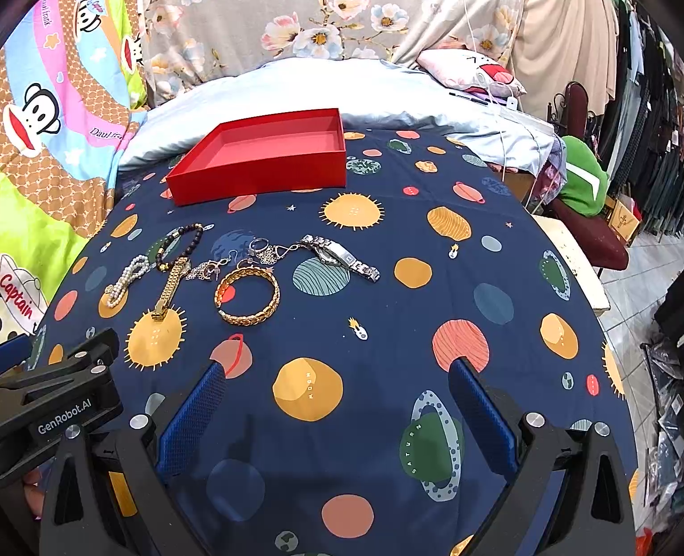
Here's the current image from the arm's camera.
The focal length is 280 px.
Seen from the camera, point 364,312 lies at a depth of 8.4 inches.
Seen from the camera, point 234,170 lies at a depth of 11.9 inches.
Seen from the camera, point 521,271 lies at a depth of 9.4 inches.
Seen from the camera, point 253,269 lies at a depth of 9.5 inches.
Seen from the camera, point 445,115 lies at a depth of 20.3 inches.
